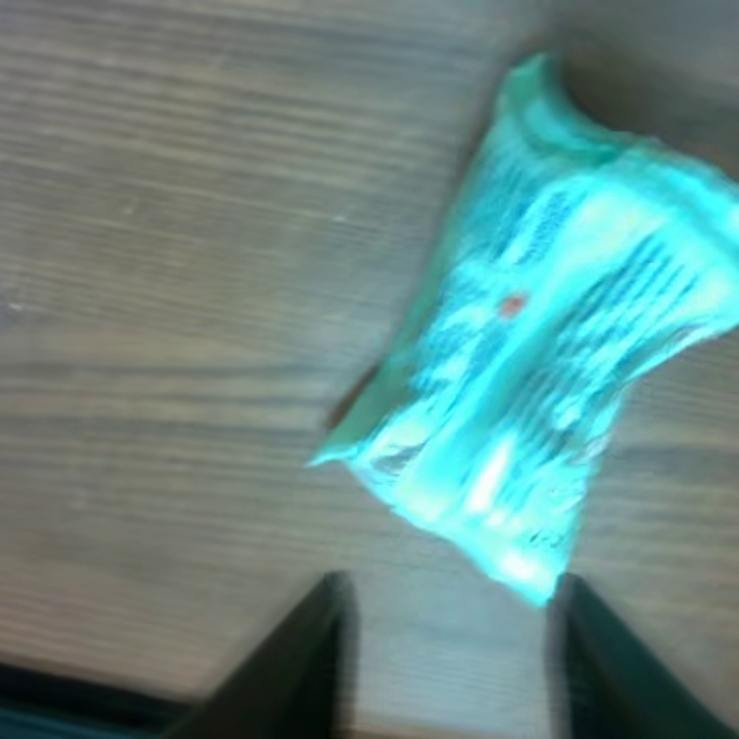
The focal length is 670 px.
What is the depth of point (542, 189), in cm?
13.3
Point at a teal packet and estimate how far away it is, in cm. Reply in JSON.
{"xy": [612, 255], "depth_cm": 13.5}
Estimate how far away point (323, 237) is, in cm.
17.5
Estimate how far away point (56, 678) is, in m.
0.317
